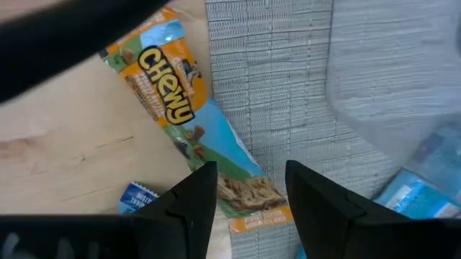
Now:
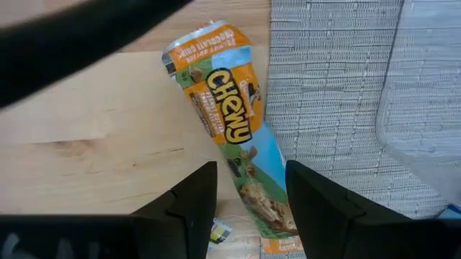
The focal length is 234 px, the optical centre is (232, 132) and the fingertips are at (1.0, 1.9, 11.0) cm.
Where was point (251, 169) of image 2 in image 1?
[199, 149]
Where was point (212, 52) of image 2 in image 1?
[140, 31]
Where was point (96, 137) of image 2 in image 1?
[37, 135]
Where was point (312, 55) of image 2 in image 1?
[253, 27]
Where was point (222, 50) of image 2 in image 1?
[150, 27]
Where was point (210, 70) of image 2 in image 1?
[140, 49]
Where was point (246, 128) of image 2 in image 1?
[187, 107]
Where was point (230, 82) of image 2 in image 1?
[162, 60]
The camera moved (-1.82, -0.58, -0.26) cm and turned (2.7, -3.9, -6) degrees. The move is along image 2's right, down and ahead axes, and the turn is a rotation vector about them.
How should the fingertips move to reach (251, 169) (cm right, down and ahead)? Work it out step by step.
In image 1: (199, 149)
Lens distortion: small
Without the rotation = (199, 149) rotated by (-2.7, 3.9, 6) degrees = (213, 157)
Shift in x = 213 - 251 = -38 px
Pixels from centre = 213 - 232 = -19 px
Depth = (focal length * move right - pixels from centre * move ahead) / shift = (234 * (-1.82) - (-19) * (-0.26)) / (-38) = (-425.88 - 4.94) / (-38) = -430.82 / (-38) = 11.3 cm
Right of the camera = (x - centre x) * depth / focal length = (251 - 232) * 11.3 / 234 = 0.9 cm
Down from the camera = (y - centre y) * depth / focal length = (169 - 132) * 11.3 / 234 = 1.8 cm
From the fingertips = (right, down, depth) - fingertips = (0.9, 1.8, 11.3) - (1.0, 1.9, 11.0) = (-0.1, -0.1, 0.3) cm
Would closing now pinch that exact spot? yes
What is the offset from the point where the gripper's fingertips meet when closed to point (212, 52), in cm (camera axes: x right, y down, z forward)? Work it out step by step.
In image 1: (140, 31)
Lens distortion: small
Without the rotation = (140, 31) rotated by (-2.7, 3.9, 6) degrees = (169, 38)
Shift in x = 169 - 212 = -43 px
Pixels from centre = 169 - 232 = -63 px
Depth = (focal length * move right - pixels from centre * move ahead) / shift = (234 * (-1.82) - (-63) * (-0.26)) / (-43) = (-425.88 - 16.38) / (-43) = -442.26 / (-43) = 10.3 cm
Right of the camera = (x - centre x) * depth / focal length = (212 - 232) * 10.3 / 234 = -0.9 cm
Down from the camera = (y - centre y) * depth / focal length = (52 - 132) * 10.3 / 234 = -3.5 cm
From the fingertips = (right, down, depth) - fingertips = (-0.9, -3.5, 10.3) - (1.0, 1.9, 11.0) = (-1.9, -5.4, -0.7) cm
Would closing now pinch that exact spot? no
